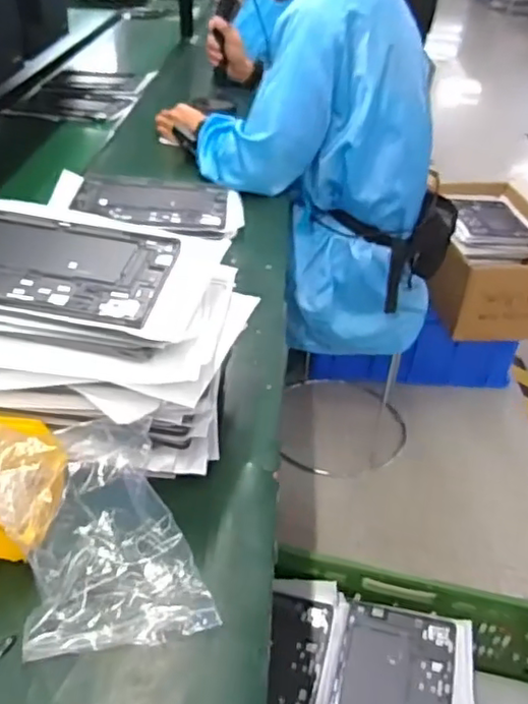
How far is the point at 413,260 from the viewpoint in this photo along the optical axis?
4.228ft

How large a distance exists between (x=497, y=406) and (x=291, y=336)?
663 millimetres

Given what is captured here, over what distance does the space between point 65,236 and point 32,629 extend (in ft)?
1.23

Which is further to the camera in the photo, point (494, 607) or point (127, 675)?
point (494, 607)

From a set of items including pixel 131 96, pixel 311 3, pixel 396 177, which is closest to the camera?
pixel 311 3

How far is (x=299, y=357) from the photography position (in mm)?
1795

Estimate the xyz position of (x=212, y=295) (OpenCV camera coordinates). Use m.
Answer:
(-0.052, -0.055, 0.615)

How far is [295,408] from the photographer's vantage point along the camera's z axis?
1.77 meters

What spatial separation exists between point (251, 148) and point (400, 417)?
871 mm

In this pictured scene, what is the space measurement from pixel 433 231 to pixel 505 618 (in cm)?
70.3

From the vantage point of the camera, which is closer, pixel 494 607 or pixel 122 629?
pixel 122 629

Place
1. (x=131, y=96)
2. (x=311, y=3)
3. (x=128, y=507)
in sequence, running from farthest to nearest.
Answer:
1. (x=131, y=96)
2. (x=311, y=3)
3. (x=128, y=507)

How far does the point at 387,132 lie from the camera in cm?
110.5

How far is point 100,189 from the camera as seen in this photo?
1083 mm

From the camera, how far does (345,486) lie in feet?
4.89

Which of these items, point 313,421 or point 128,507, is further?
point 313,421

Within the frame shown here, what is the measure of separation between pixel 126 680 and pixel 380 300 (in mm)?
984

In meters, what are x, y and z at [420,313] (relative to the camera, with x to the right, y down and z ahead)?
(0.335, -0.081, 1.406)

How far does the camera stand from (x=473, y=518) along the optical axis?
1497 millimetres

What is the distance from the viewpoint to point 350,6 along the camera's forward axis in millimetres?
1041

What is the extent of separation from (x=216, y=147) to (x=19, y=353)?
0.74 metres

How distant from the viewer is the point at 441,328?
1.64 meters

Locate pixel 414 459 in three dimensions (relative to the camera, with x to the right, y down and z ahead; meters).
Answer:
(0.375, 0.272, 1.621)
